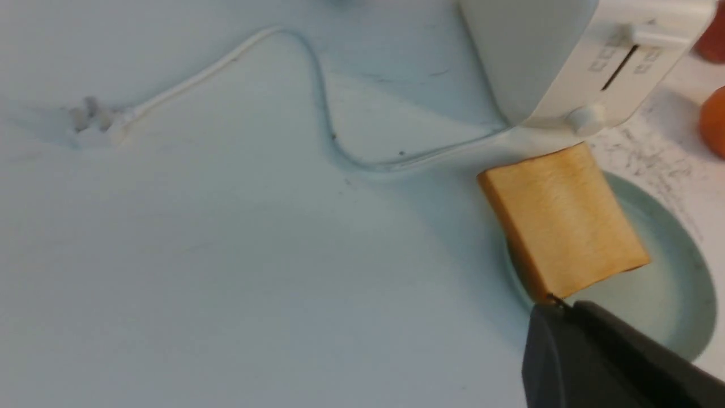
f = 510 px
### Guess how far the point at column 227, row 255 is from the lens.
The depth is 361 mm.

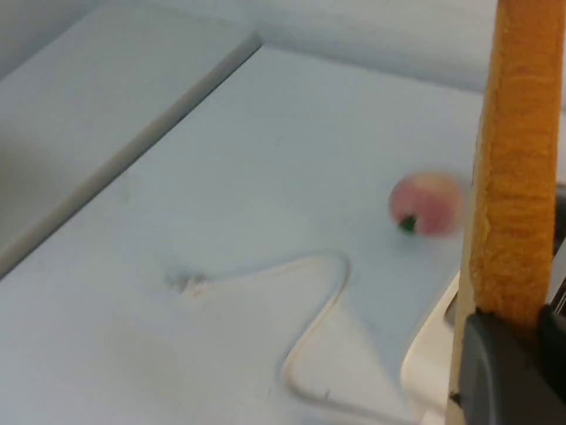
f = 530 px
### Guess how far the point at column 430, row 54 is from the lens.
The depth is 685 mm.

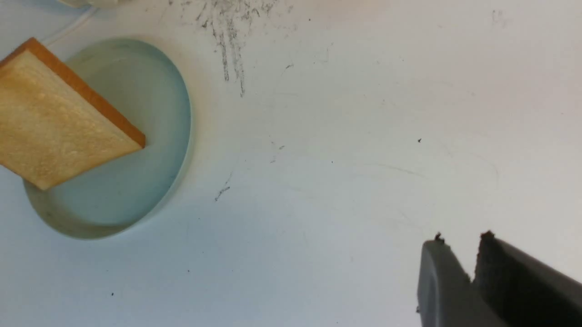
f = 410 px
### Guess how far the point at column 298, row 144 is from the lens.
The depth is 333 mm.

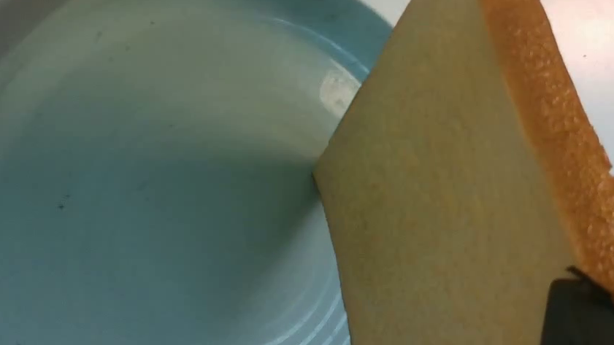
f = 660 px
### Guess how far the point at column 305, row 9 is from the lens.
The depth is 232 mm.

